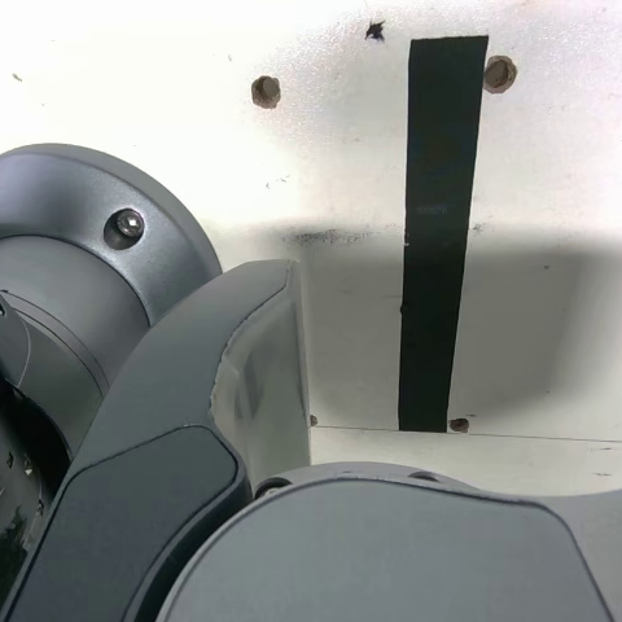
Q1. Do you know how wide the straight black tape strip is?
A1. around 0.020 metres

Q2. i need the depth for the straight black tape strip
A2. around 0.164 metres

